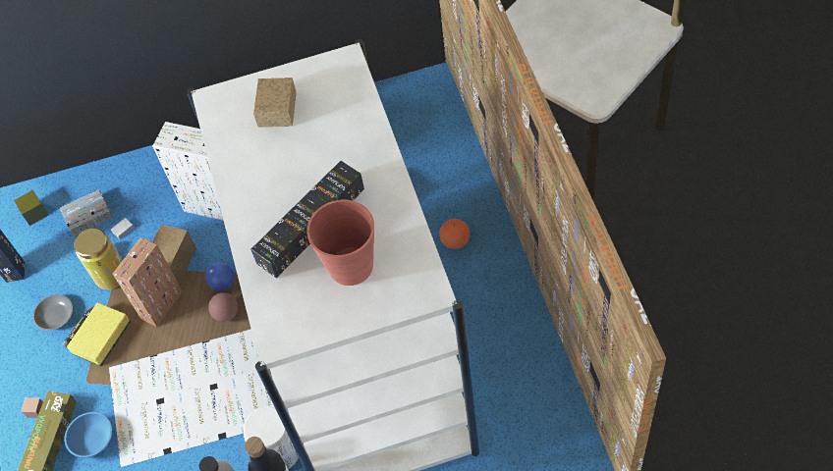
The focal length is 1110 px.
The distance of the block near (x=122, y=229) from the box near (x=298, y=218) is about 2.8 ft.
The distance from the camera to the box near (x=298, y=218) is 5.2 ft.
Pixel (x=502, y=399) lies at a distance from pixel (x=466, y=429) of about 0.3 ft.
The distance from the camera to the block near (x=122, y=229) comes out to 7.6 ft.
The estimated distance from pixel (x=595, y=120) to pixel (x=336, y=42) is 2.5 ft.
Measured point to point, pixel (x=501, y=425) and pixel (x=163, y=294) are 2.3 ft apart.
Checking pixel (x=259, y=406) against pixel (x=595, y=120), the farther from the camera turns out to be pixel (x=595, y=120).
